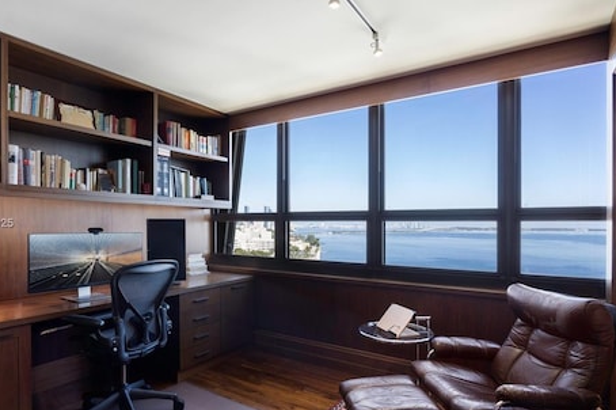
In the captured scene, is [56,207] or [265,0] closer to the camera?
[265,0]

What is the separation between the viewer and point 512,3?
230 centimetres

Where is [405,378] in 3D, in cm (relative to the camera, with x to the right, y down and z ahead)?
(60, 109, 235)

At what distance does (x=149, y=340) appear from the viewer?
2.44 metres

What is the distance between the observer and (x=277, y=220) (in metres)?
4.06

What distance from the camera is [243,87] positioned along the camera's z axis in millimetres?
3505

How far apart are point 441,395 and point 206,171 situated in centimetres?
327

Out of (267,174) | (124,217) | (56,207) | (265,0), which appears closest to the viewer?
(265,0)

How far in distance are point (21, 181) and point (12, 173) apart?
79mm

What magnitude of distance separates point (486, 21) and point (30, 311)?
11.1ft

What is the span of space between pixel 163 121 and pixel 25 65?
1.36 metres

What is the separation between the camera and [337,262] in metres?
3.68

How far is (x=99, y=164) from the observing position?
3.14m

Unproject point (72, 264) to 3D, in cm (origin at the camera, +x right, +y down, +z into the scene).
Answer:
(-192, 48, 284)

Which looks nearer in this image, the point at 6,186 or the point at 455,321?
the point at 6,186

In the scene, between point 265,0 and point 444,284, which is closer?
point 265,0

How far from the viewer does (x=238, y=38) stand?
2562mm

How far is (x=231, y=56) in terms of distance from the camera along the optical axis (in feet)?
9.30

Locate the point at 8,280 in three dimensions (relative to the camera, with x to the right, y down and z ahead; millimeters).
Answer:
(-2209, 557, 2518)

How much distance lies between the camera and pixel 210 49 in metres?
2.70

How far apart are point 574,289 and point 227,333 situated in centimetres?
282

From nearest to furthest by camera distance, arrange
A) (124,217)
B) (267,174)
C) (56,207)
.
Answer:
(56,207) < (124,217) < (267,174)

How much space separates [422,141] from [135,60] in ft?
8.03
